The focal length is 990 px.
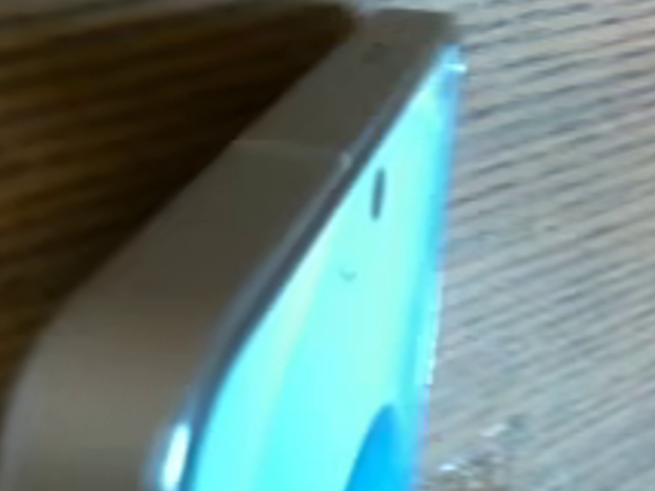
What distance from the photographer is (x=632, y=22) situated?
0.390 ft

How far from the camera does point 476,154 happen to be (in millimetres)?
111

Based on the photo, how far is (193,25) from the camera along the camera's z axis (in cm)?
8.3

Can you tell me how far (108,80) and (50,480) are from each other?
44 millimetres

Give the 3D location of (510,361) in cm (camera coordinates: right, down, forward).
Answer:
(2.4, 1.5, 13.0)

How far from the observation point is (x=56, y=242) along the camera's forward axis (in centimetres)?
8.3

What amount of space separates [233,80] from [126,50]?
0.43 inches

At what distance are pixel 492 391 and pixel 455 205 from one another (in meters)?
0.031

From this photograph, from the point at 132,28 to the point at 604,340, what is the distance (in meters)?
0.089

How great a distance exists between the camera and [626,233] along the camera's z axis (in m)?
0.135

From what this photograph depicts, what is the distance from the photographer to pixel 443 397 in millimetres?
124

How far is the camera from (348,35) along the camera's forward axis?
93 mm

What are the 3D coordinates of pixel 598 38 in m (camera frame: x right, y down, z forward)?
(0.031, -0.024, 0.116)

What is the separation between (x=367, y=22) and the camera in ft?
0.303

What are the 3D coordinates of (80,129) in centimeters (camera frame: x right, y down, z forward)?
(-2.0, -0.9, 8.0)

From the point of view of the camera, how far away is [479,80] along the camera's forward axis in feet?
0.350

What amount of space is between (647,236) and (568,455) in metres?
0.035
